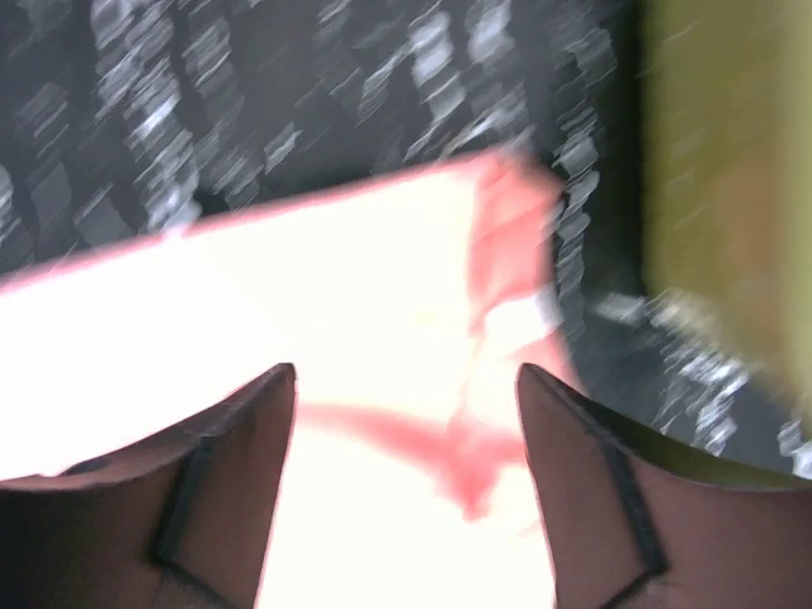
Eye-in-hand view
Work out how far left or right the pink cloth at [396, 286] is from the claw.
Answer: 6 mm left
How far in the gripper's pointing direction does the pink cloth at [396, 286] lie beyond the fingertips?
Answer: around 119 mm
